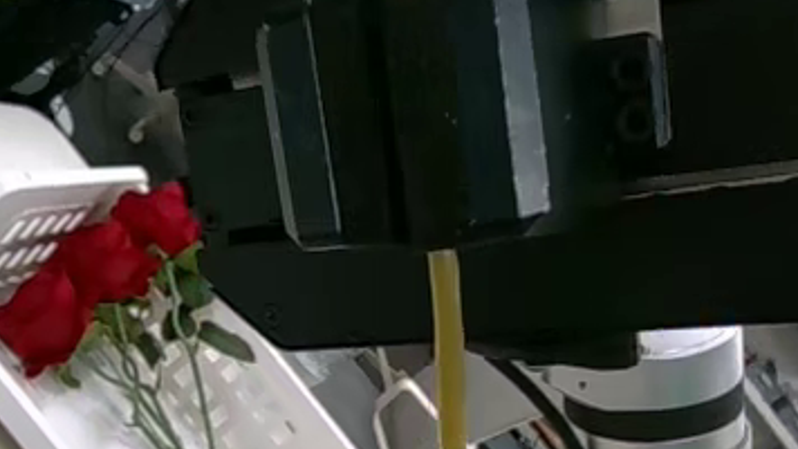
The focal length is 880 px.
Quick check: width of the red flower @ 48,317? Tell me briefly.
Around 6.3 cm, I'd say.
How far from the camera would you say the red flower @ 48,317 is? Tell me briefly.
Approximately 65.8 cm.
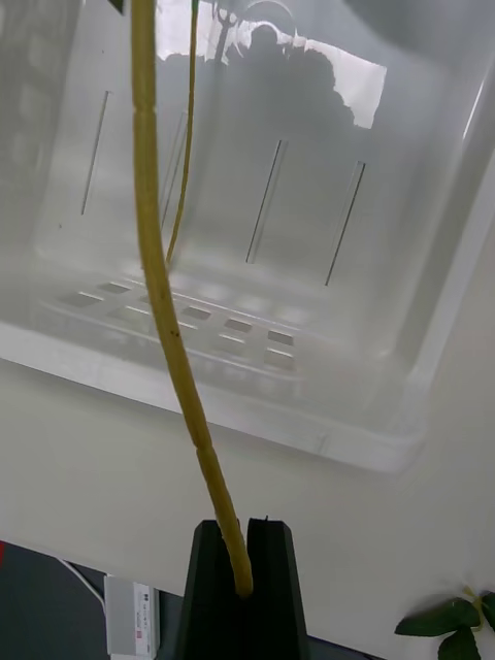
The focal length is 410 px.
Quick check: width of the big leaf @ 453,615? Tell me briefly.
Around 1.7 cm, I'd say.
How far from the camera would you say the big leaf @ 453,615 is? Tell me briefly.
Approximately 28.4 cm.
